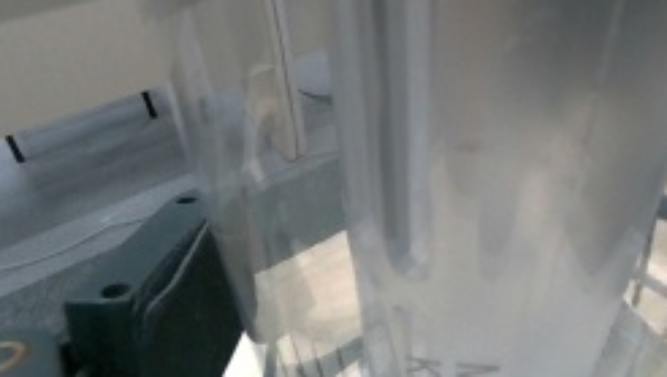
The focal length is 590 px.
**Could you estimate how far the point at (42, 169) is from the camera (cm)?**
193 cm, roughly.

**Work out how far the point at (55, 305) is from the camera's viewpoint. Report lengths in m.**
It's roughly 1.41 m from the lens.

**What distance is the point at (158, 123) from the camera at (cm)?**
About 208 cm from the camera.

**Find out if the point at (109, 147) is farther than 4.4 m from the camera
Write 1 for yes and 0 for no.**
0

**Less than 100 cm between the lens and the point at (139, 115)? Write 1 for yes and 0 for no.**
0

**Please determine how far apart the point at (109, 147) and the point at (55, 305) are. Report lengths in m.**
Somewhere around 0.70 m.

